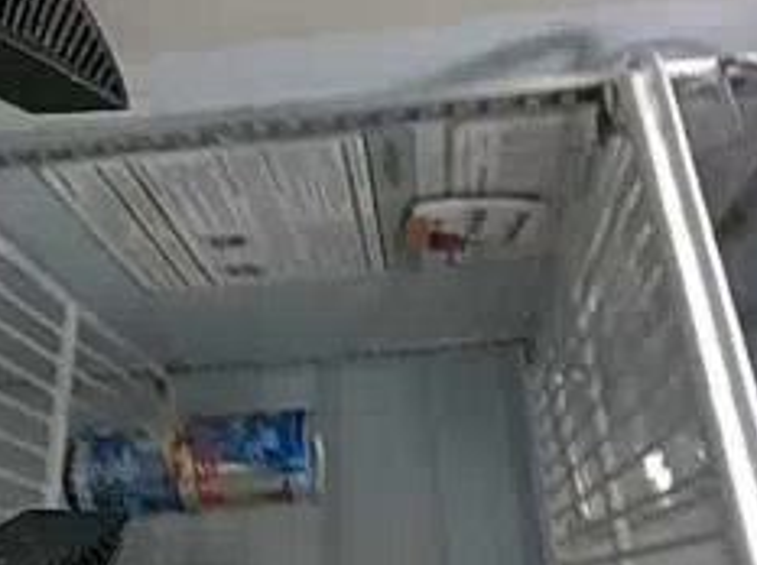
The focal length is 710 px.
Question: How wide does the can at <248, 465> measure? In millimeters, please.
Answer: 47 mm.

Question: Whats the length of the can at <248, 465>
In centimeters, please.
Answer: 7.4 cm.

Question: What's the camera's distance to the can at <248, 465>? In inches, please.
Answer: 14.3 in.

